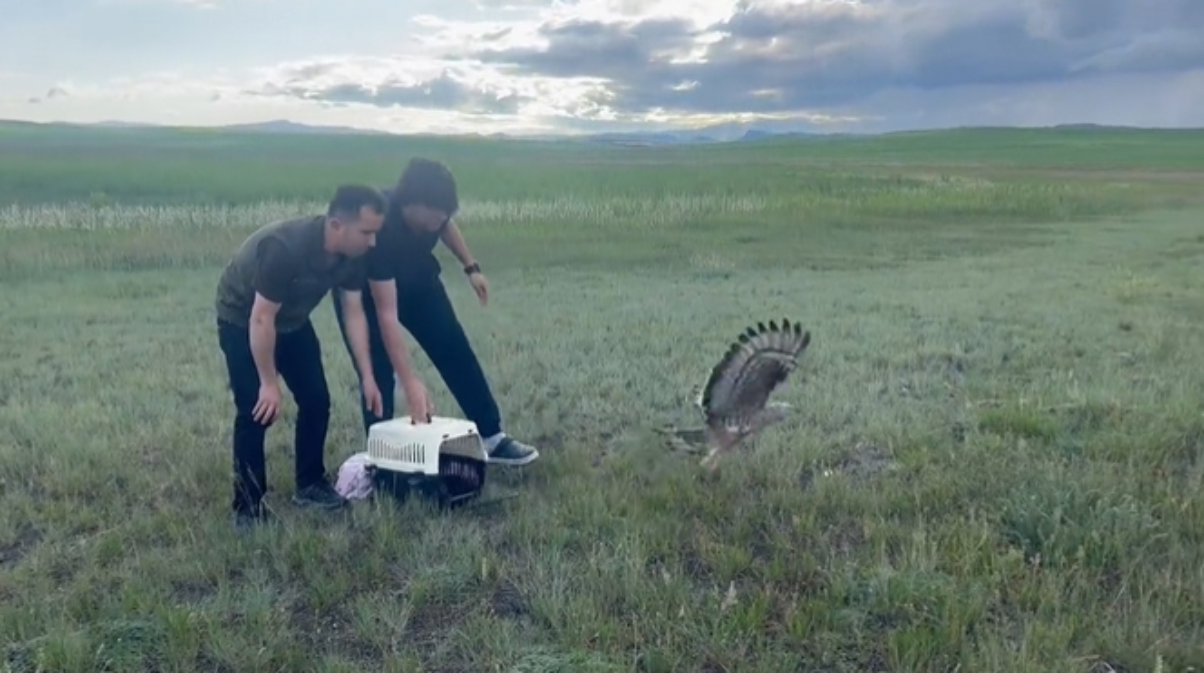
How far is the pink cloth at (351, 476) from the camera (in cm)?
452.3
